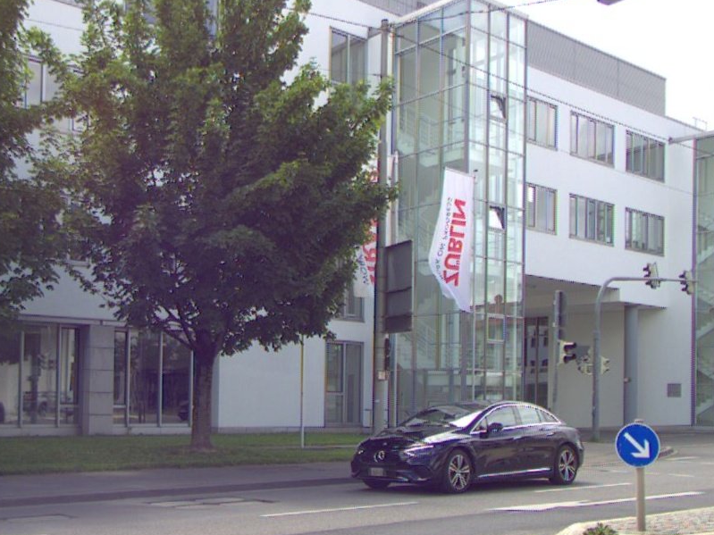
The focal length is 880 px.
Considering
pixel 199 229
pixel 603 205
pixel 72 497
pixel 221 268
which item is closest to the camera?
pixel 72 497

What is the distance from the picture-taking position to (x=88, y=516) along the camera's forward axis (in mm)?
10478

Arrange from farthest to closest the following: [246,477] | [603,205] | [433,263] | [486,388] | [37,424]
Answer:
[603,205], [486,388], [433,263], [37,424], [246,477]

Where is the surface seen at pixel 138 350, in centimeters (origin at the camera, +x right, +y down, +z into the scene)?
(-815, 290, 3219)

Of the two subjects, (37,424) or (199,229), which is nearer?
(199,229)

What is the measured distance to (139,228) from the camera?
49.3 ft

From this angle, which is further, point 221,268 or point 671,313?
point 671,313

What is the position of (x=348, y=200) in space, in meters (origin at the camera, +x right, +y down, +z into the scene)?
(-0.23, -1.30, 18.55)

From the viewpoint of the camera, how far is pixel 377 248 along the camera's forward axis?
69.7 feet

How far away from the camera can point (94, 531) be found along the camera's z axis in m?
8.96

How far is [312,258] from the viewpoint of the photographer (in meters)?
18.7

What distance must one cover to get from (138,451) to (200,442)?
169 cm

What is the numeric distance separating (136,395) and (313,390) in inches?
253

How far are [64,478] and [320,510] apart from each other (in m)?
5.10

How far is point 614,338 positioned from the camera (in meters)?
51.3

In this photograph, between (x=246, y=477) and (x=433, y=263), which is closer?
(x=246, y=477)

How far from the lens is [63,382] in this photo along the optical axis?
2560 cm

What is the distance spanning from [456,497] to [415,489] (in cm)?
136

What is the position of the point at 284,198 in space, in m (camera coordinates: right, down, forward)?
(-1.41, -1.25, 17.03)

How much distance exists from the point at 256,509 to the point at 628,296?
1528 inches

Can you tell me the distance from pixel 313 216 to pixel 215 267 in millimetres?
2363

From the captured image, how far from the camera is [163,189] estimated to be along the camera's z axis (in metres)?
19.1

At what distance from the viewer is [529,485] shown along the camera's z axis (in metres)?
15.5
